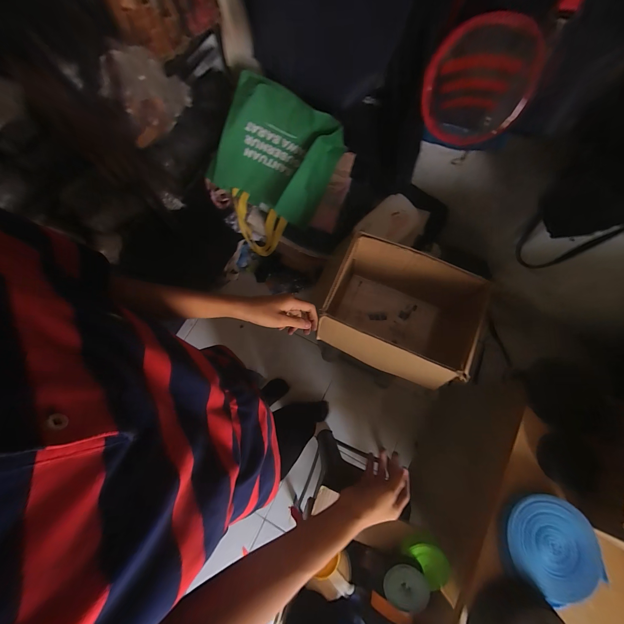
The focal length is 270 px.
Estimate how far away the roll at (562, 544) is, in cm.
51.4
